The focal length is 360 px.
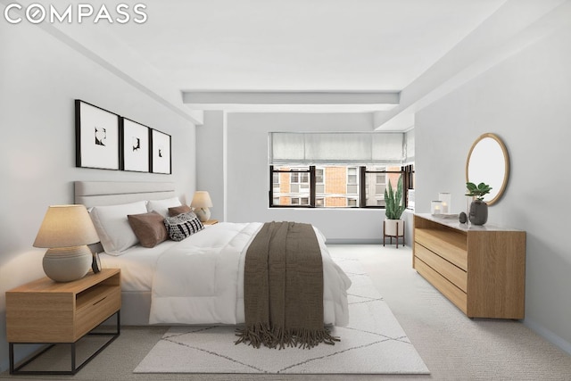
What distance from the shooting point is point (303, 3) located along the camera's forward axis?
2752 mm

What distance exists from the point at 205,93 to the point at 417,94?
3.02 metres

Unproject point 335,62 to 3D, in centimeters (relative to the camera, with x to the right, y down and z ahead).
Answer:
(56, -146, 408)

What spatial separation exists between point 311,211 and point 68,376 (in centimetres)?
512

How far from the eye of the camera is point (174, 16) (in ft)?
9.73

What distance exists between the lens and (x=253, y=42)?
3.52 m

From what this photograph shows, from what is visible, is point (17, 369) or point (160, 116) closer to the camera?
point (17, 369)

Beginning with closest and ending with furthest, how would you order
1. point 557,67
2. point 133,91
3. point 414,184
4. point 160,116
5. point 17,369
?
point 17,369 < point 557,67 < point 133,91 < point 160,116 < point 414,184

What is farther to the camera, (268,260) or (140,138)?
(140,138)

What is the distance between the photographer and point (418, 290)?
13.1ft

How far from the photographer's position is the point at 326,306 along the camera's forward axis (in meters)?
2.75

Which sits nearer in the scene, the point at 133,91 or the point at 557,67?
the point at 557,67

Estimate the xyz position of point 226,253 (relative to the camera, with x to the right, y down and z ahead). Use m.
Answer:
(-0.48, 0.51, 2.92)

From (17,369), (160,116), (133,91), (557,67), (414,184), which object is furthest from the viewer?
(414,184)

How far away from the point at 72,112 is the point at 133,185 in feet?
3.61

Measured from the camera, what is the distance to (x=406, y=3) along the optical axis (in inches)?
108

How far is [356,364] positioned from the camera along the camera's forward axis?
2348 mm

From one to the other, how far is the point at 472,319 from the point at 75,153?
12.0ft

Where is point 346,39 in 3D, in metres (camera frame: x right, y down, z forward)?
(0.59, -1.45, 3.46)

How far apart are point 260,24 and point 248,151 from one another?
3.87 m

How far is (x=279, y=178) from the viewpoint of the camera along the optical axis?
7.18 m

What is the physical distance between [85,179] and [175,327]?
1478mm

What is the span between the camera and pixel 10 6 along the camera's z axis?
232 centimetres
